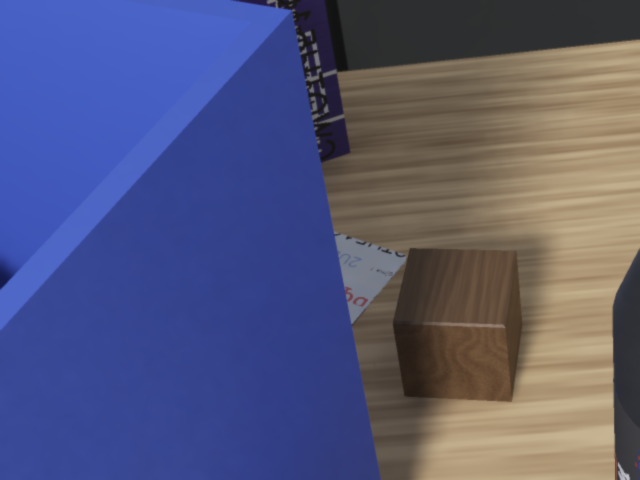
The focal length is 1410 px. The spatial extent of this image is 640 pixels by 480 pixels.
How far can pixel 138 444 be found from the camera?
1.067 feet

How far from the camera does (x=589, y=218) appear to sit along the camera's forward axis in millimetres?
601

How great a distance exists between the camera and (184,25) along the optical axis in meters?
0.355

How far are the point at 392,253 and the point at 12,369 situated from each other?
1.106ft

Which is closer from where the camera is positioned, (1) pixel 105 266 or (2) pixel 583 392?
(1) pixel 105 266

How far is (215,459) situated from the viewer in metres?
0.359

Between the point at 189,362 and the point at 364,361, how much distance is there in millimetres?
226

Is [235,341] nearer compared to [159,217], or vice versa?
[159,217]

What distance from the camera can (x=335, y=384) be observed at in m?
0.414

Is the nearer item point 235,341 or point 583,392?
point 235,341

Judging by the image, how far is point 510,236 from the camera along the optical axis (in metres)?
0.600

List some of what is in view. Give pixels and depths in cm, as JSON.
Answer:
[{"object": "block", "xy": [459, 324], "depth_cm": 50.7}]

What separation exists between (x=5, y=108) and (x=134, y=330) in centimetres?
12.9

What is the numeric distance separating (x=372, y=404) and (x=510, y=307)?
0.067m

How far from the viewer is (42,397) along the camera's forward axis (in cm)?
28.9

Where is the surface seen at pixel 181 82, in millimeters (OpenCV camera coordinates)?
(-36, -41, 370)

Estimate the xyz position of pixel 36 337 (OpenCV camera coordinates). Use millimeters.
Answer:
(-57, 20, 283)

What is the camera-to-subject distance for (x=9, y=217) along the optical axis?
1.487 feet
